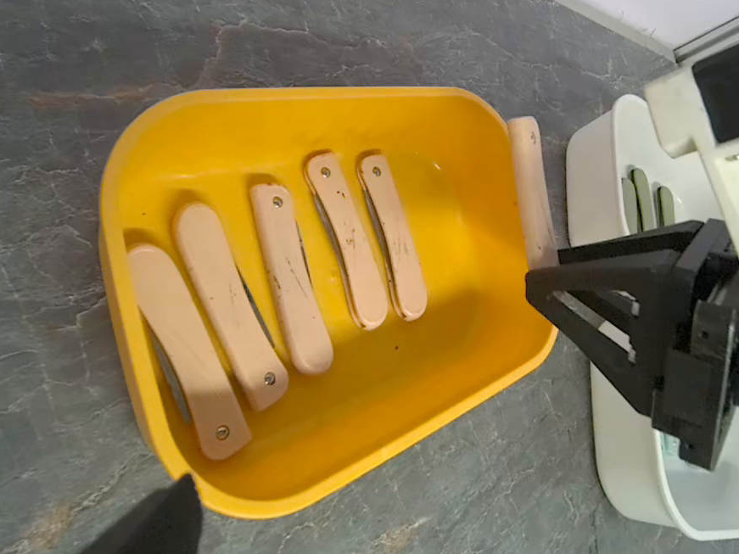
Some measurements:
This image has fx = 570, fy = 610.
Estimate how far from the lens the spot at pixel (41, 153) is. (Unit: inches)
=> 10.9in
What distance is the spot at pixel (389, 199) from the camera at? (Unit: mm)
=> 364mm
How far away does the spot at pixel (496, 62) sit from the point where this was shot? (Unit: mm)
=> 473mm
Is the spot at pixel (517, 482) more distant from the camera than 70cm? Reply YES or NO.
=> NO
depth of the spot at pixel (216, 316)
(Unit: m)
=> 0.293m
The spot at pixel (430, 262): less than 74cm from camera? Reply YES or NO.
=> YES
